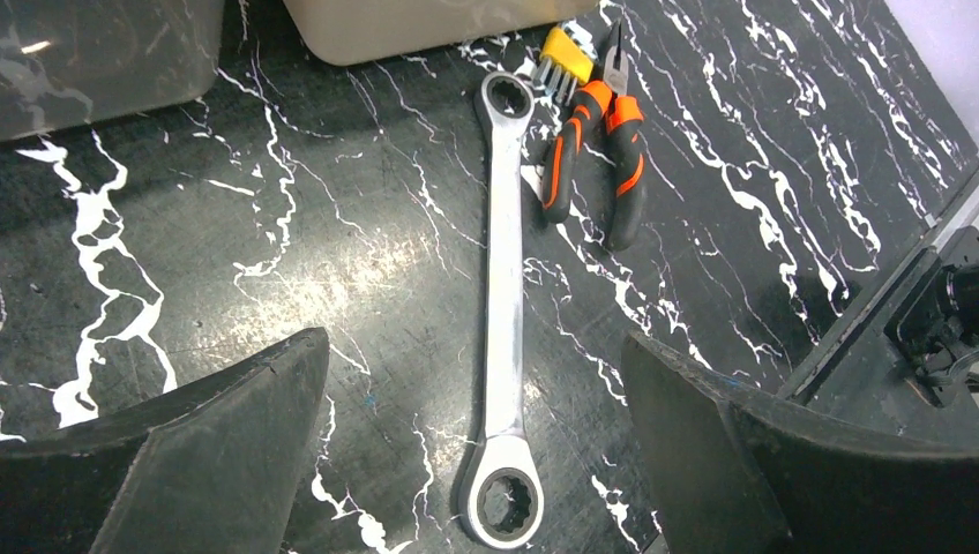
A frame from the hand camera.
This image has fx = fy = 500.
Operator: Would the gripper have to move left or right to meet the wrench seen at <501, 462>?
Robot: right
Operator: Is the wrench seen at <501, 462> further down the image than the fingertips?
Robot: yes
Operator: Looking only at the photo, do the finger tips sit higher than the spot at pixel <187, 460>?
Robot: yes
